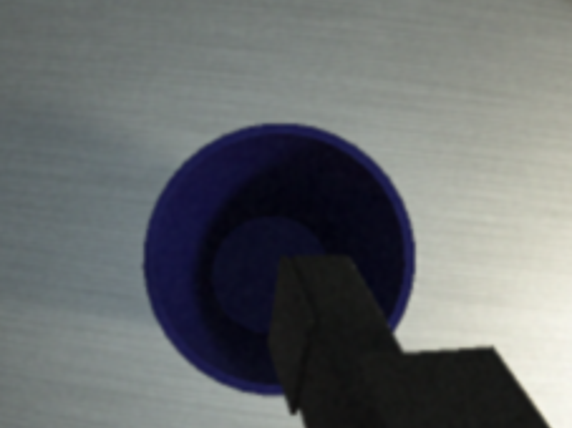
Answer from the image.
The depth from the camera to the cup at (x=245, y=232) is 28.2 cm.
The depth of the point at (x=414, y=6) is 30.2 cm.
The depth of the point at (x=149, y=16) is 29.6 cm.
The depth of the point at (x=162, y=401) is 27.6 cm.
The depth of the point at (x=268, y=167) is 22.5 cm.
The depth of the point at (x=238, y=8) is 29.8 cm.
